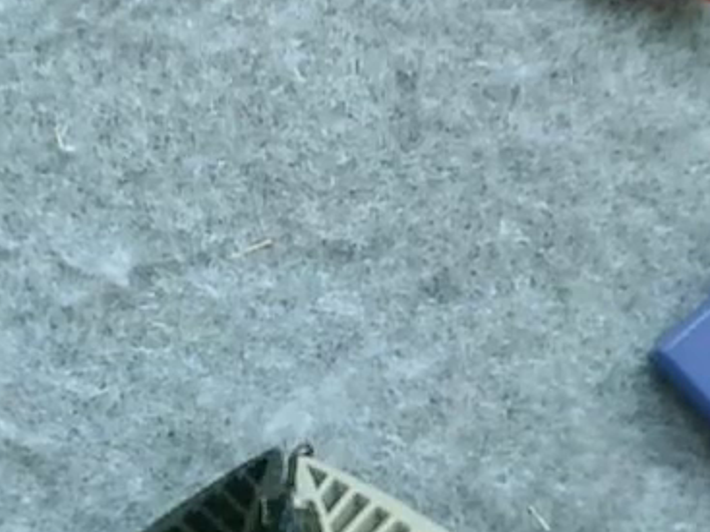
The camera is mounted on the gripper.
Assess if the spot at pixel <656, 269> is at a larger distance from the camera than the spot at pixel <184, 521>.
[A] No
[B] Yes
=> [B]
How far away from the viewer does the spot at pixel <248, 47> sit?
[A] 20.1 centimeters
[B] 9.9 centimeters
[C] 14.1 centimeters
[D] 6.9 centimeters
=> [C]
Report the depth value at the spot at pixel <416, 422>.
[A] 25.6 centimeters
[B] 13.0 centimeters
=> [B]
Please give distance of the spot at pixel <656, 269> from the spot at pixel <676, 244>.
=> 0.5 centimeters
